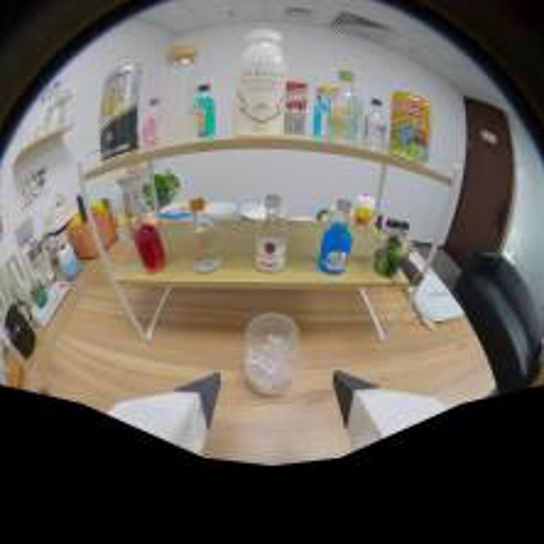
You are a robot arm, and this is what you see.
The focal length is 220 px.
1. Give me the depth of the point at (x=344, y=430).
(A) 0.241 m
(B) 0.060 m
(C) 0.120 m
(A) 0.241 m
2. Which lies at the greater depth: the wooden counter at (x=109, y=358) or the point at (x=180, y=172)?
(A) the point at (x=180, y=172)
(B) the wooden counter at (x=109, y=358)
(A) the point at (x=180, y=172)
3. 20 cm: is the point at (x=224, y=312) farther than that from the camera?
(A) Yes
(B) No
(A) Yes
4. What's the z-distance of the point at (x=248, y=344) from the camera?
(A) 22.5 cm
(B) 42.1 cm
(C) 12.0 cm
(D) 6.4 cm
(A) 22.5 cm
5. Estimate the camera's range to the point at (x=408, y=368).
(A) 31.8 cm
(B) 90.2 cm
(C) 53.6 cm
(A) 31.8 cm
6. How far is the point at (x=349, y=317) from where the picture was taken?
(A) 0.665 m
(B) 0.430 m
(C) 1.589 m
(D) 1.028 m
(B) 0.430 m
